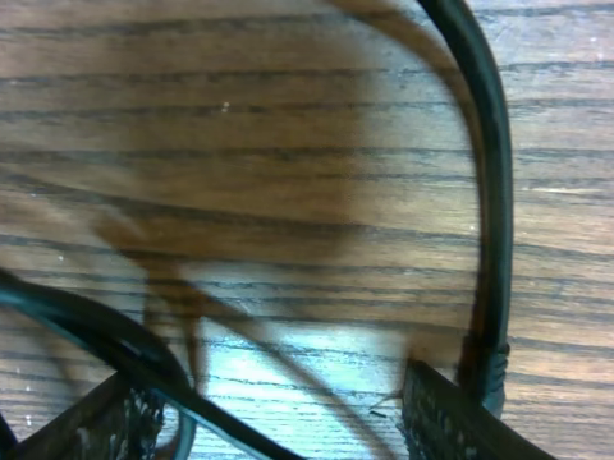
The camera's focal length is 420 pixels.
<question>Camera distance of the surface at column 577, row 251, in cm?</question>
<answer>8.9 centimetres</answer>
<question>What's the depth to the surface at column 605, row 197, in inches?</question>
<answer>3.3 inches</answer>
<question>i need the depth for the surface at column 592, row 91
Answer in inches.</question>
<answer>3.1 inches</answer>
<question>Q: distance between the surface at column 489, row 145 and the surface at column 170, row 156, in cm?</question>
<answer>6.1 centimetres</answer>
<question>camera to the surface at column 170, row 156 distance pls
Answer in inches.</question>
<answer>3.1 inches</answer>
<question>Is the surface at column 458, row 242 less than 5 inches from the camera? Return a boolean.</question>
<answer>true</answer>
